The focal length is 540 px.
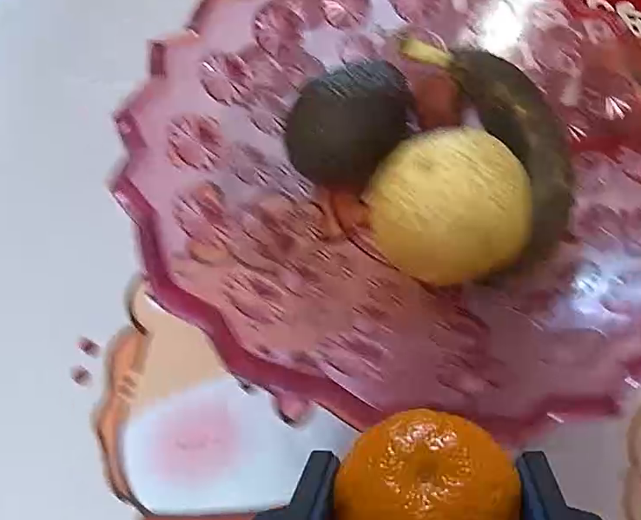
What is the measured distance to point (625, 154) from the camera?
243 mm

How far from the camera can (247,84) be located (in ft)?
0.863

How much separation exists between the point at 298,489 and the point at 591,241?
7.85 inches

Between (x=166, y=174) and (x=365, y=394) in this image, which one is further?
(x=166, y=174)

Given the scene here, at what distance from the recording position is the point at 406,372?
0.180 m

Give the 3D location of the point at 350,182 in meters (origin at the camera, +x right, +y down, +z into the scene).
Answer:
(0.013, -0.035, 0.238)

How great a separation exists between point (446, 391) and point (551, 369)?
0.042 m

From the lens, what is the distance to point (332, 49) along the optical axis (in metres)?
0.286

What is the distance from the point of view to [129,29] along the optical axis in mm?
346

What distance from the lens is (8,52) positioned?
1.141 feet

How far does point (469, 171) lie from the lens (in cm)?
19.1

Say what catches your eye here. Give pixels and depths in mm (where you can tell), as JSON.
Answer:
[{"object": "pink glass fruit bowl", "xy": [267, 299]}, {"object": "dark banana", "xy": [538, 134], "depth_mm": 244}, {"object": "orange tangerine", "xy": [426, 498], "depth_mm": 90}, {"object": "dark round fruit", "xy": [346, 119], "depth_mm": 229}, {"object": "yellow pear", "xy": [448, 206], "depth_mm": 193}]

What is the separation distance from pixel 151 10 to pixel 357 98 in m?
0.221

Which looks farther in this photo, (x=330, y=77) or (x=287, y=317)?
(x=330, y=77)

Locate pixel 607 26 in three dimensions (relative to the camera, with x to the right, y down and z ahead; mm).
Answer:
(153, -139, 250)

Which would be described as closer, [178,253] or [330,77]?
[178,253]

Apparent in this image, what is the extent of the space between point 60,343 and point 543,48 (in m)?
0.303

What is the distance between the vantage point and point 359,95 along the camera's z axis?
23.4 cm
